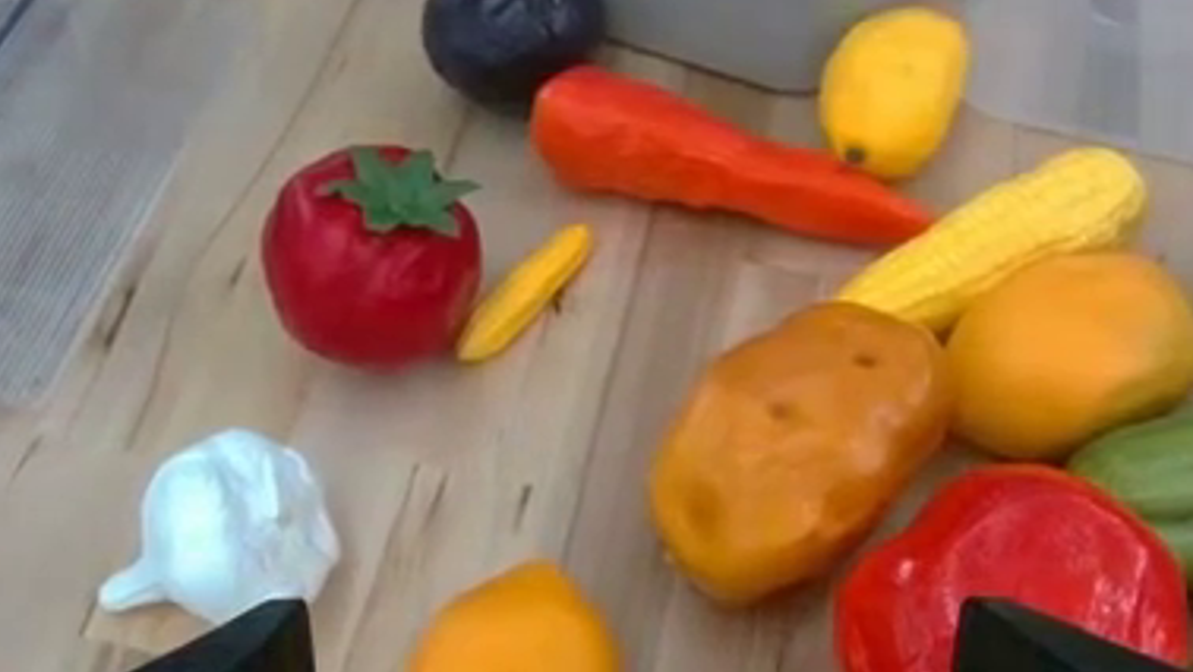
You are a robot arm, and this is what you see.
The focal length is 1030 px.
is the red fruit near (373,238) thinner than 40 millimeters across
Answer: no
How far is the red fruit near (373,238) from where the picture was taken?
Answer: about 295 millimeters
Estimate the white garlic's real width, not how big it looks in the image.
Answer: about 52 millimeters
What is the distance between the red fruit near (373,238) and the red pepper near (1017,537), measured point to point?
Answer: about 188 millimeters
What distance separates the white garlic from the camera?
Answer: about 266 millimeters
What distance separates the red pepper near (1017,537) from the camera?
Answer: about 234 millimeters
